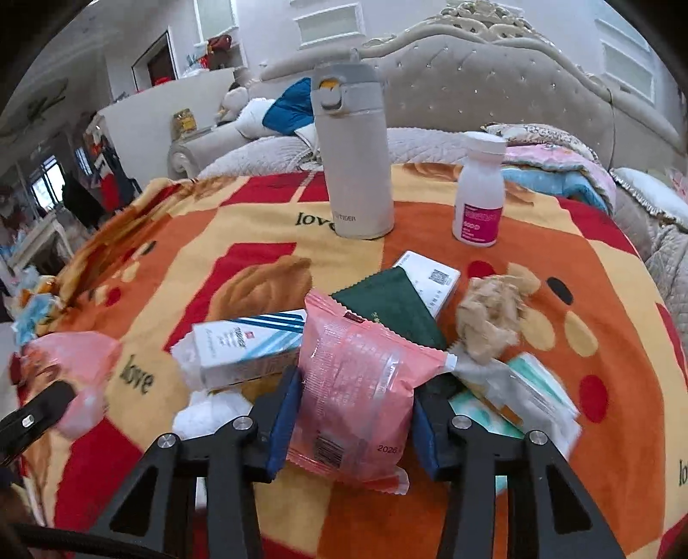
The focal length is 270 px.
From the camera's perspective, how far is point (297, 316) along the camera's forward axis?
160 mm

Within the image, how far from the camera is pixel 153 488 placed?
4.6 cm

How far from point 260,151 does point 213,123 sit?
777mm

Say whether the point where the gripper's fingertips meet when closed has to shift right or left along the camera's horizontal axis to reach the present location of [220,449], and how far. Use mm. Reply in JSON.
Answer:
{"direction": "left", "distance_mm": 38}

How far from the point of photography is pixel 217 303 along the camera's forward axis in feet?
0.736

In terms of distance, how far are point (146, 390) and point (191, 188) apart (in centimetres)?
51.4

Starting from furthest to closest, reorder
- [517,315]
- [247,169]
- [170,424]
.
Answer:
[247,169], [170,424], [517,315]

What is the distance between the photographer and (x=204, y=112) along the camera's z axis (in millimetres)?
1253

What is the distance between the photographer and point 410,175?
35.7 centimetres

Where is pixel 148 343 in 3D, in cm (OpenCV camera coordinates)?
(-19.1, 3.8, 20.3)

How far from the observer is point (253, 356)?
129mm

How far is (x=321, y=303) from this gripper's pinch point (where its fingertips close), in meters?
0.039

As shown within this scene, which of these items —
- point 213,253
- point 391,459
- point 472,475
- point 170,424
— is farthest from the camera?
point 213,253

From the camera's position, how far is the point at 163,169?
3.871ft

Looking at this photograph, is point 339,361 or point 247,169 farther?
point 247,169

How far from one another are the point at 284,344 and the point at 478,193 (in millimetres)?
201

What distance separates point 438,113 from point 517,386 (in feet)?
4.660

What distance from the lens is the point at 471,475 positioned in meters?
0.053

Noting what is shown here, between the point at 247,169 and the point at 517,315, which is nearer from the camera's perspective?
the point at 517,315

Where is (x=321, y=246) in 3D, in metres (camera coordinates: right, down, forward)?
(-0.024, -0.057, 0.257)

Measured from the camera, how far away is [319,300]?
0.131m

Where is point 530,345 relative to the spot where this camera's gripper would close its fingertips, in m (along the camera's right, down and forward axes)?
(0.128, -0.008, 0.022)

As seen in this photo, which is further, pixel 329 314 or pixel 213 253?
pixel 213 253

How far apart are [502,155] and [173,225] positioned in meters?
0.472

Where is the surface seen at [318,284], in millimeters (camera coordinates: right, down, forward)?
(-23, -17, 222)

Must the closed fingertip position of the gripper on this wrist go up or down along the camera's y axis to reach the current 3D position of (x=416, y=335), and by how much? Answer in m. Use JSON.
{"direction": "up", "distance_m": 0.020}

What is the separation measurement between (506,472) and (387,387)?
55mm
